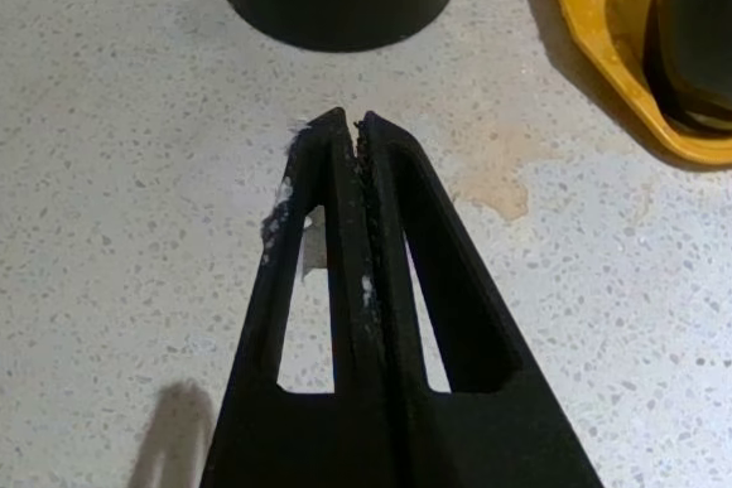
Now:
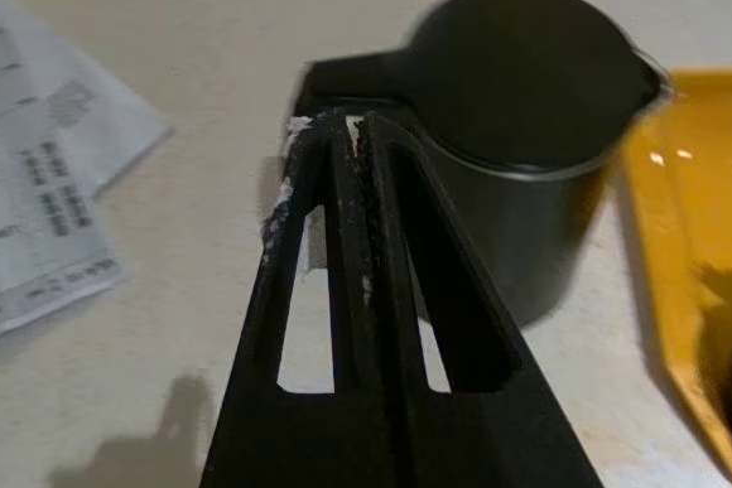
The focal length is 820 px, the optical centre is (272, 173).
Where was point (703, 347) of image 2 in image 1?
[612, 16]
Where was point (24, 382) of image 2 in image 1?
out of view
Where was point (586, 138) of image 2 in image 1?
out of view
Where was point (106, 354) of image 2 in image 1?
out of view
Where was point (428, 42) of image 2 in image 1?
out of view
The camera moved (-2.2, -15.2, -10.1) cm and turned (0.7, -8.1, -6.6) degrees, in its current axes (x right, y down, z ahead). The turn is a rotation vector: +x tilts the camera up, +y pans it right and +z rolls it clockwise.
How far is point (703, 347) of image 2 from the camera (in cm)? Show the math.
Match in image 1: (612, 16)
Lens distortion: small
With the camera's turn undone = (612, 16) rotated by (-0.7, 8.1, 6.6) degrees = (773, 65)
Disparity in y = 65 - 347 = -282 px
Pixels from centre = 65 - 173 = -108 px
Depth = (focal length × move down - pixels from centre × move ahead) / disparity = (820 × (-15.2) - (-108) × (-10.1)) / (-282) = (-12464 - 1090.8) / (-282) = -13554.8 / (-282) = 48.1 cm
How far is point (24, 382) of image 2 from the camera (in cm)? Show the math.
Match in image 1: out of view, so can't triangulate
Estimated depth ≈ 51.8 cm
